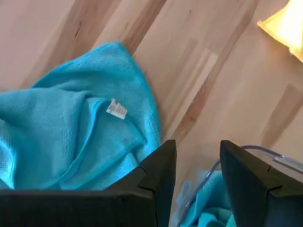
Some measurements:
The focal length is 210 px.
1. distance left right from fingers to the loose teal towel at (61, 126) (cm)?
left 13.6
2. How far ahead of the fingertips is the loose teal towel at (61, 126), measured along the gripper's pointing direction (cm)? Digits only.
9.8
